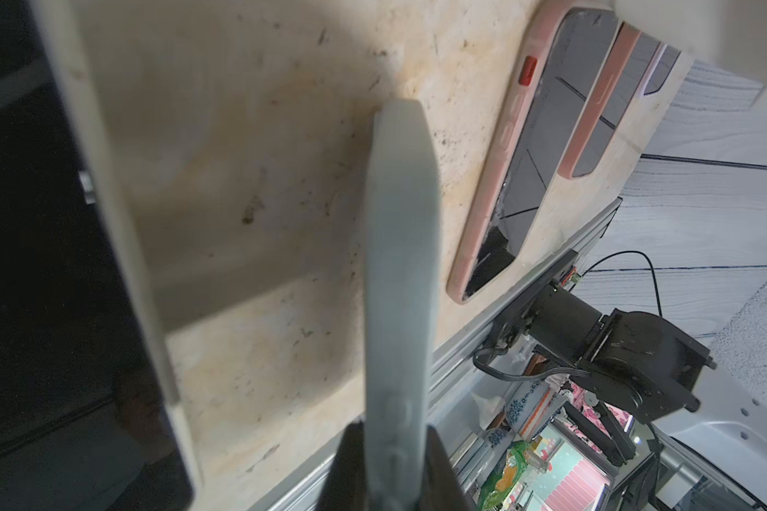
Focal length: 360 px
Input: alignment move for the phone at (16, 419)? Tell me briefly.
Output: 6.4 centimeters to the left and 3.0 centimeters up.
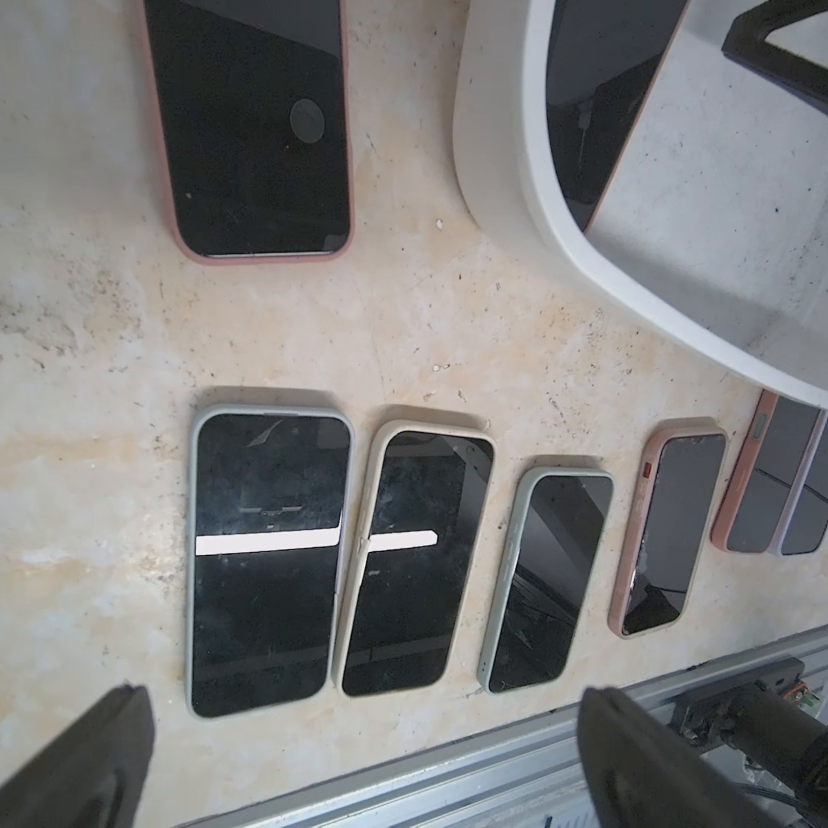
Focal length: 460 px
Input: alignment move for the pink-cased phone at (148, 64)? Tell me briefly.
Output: 7.0 centimeters to the left and 12.3 centimeters up.
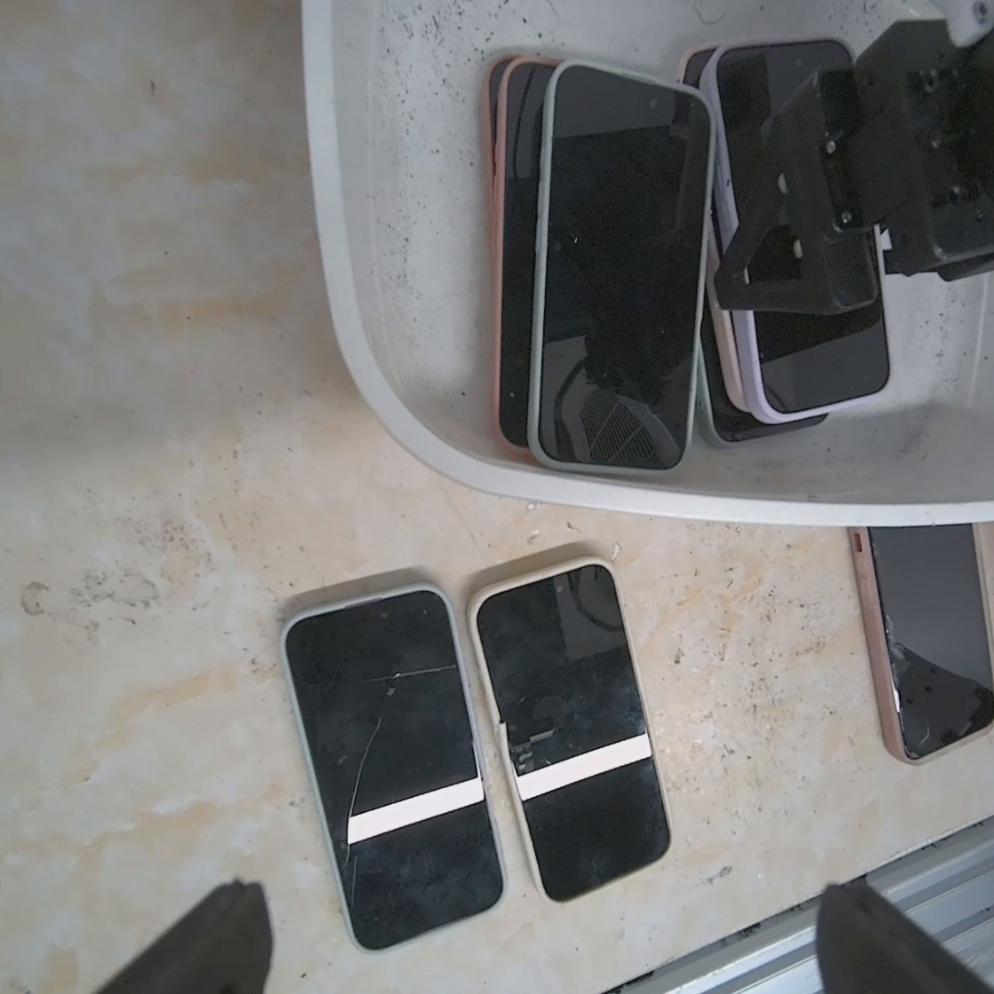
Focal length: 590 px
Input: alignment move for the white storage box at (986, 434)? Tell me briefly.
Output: 24.3 centimeters to the right and 0.2 centimeters up.
